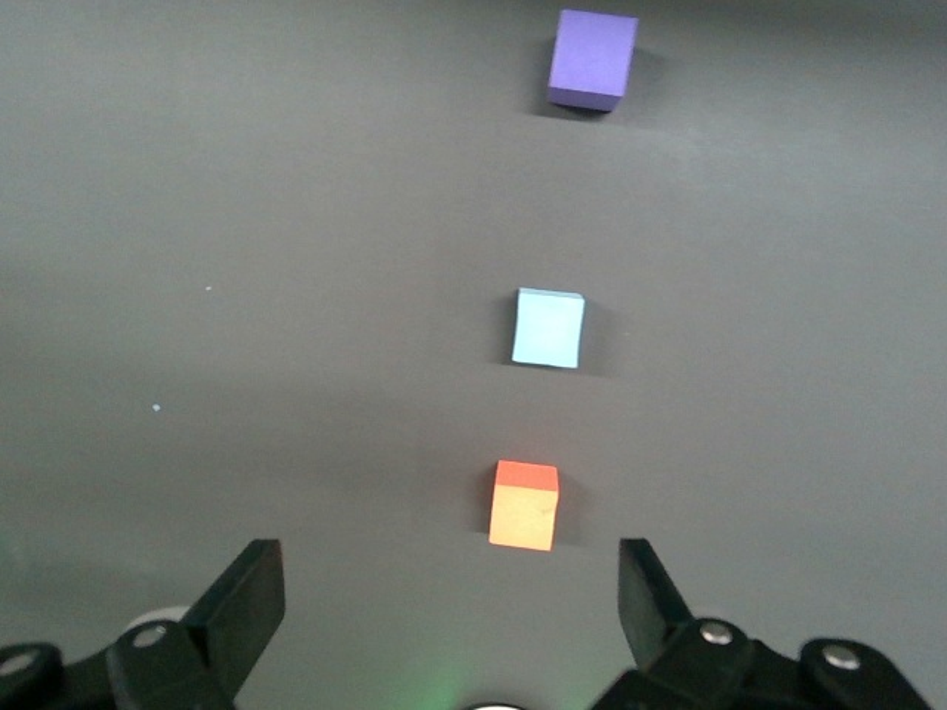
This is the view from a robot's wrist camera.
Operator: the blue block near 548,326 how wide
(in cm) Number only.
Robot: 6.1
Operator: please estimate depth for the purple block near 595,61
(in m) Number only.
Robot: 0.469
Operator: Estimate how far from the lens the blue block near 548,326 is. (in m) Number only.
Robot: 0.508
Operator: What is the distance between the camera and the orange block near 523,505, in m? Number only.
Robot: 0.553
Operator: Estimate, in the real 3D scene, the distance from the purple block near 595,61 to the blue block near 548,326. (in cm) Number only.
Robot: 22.3
